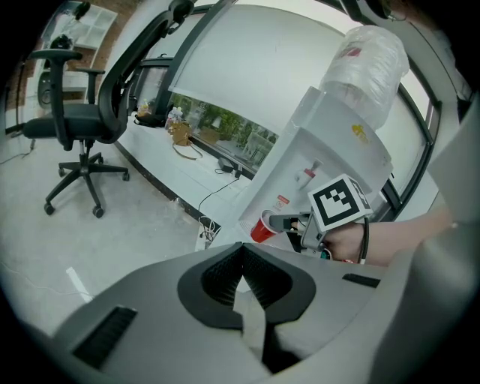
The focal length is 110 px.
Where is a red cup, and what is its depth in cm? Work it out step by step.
Location: (262, 231)
Edge pixels: (257, 222), (276, 233)
Apparent size = √((276 − 257)² + (233 − 222)²) = 22 px
Physical size ≈ 5.4 cm
Distance = focal length × physical size ÷ apparent size = 110 × 5.4 ÷ 22 = 27.0 cm
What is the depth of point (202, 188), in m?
0.683
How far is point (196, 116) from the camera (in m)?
0.916
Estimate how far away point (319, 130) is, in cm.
18.8
